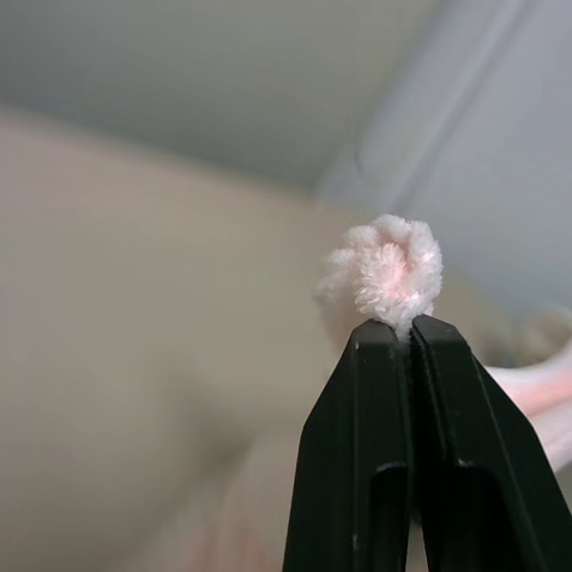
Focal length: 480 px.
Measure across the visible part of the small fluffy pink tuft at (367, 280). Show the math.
Physical size ≈ 2.8 cm
Opposite edges: (318, 285), (441, 273)
Size in the image = √((441 - 318)² + (285 - 273)²) = 124 px
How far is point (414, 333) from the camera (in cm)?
8.4
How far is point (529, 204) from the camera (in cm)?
89.2
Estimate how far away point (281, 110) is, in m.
0.841
